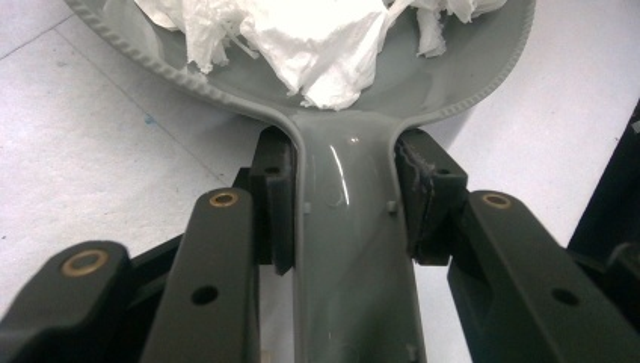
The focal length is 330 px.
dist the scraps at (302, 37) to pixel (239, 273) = 7.2 cm
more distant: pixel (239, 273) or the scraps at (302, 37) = the scraps at (302, 37)
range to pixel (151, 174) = 10.4 cm
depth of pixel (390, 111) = 11.5 cm
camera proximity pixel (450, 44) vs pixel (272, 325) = pixel (272, 325)
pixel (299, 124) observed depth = 9.9 cm
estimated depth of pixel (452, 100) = 10.5 cm
